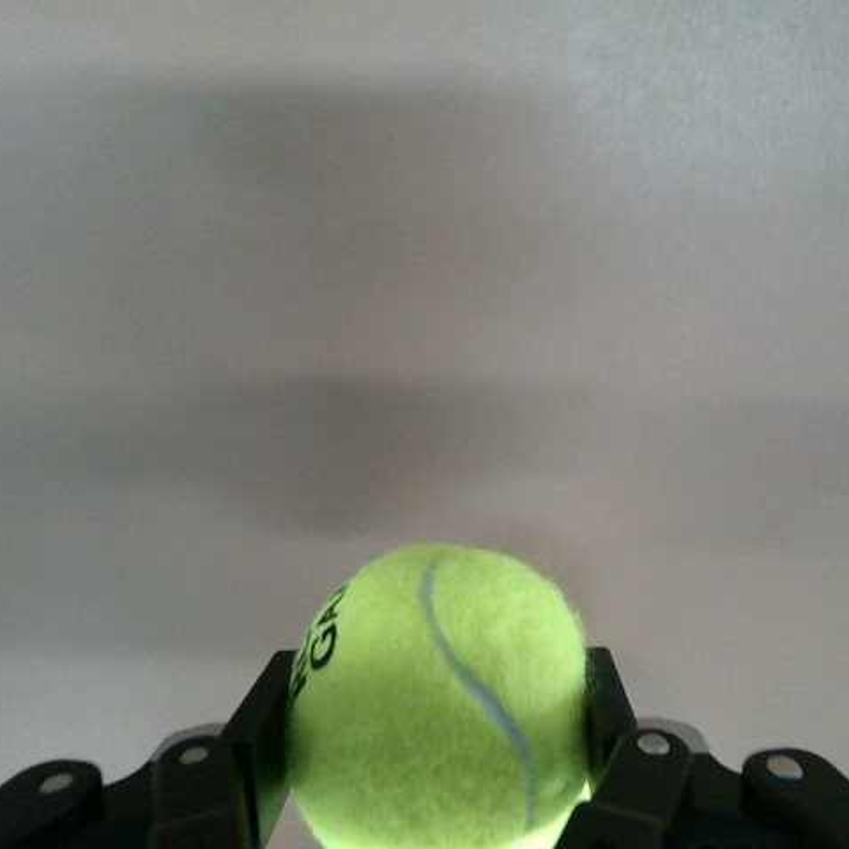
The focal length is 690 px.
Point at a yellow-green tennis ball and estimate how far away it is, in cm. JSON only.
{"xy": [437, 717], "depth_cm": 11.8}
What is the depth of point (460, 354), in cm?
24.9
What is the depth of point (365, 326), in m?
0.245
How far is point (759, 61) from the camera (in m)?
0.206
